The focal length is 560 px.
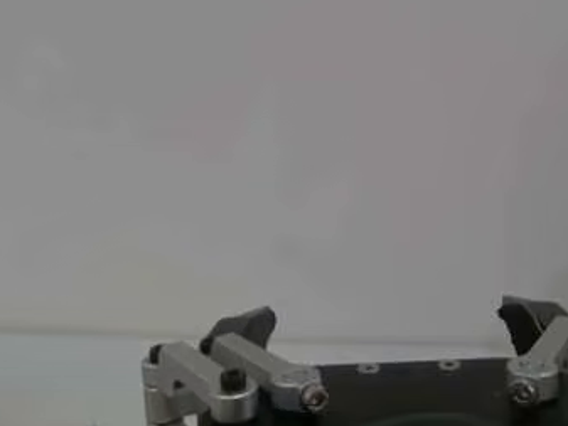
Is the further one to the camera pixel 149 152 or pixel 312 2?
pixel 149 152

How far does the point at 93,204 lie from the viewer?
57.5 cm

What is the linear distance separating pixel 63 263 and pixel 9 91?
0.174m

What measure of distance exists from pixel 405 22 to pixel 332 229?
0.683 feet

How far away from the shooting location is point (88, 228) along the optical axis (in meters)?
0.582

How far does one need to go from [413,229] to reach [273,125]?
0.555 ft

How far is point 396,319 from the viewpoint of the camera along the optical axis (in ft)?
1.839

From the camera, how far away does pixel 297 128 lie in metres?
0.529

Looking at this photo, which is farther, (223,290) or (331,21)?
(223,290)

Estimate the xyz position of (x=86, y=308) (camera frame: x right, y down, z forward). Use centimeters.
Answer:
(-19.8, 9.7, 60.3)

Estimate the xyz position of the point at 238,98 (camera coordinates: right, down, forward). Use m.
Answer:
(-0.041, -0.108, 0.530)

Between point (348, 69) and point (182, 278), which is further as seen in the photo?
point (182, 278)

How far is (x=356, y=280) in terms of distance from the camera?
55.7cm

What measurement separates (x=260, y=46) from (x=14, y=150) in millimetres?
261

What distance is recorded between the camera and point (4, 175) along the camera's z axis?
1.901 ft

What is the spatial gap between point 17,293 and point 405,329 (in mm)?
396

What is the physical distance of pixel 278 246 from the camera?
56.0 cm

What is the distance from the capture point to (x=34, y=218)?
586 mm

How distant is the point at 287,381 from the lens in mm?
152

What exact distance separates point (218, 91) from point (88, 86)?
12.4 centimetres

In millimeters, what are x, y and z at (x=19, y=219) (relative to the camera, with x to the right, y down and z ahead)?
(-258, 6, 588)
